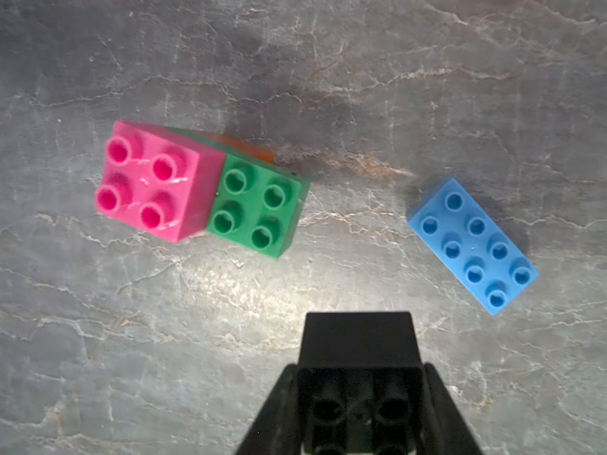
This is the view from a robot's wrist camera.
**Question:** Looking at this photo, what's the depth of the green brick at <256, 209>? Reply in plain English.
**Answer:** Relative to the camera, the green brick at <256, 209> sits at a depth of 13.5 cm.

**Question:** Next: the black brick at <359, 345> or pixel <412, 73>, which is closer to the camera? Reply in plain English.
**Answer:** In the depth comparison of the black brick at <359, 345> and pixel <412, 73>, the closer one is the black brick at <359, 345>.

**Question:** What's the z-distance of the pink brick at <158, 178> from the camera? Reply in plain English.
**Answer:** From the viewpoint of this photo, the pink brick at <158, 178> is 11.5 cm away.

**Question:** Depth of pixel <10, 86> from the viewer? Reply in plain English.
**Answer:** The depth at pixel <10, 86> is 21.5 cm.

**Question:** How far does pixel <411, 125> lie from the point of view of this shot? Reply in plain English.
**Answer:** The distance from the camera to pixel <411, 125> comes out to 16.8 cm.

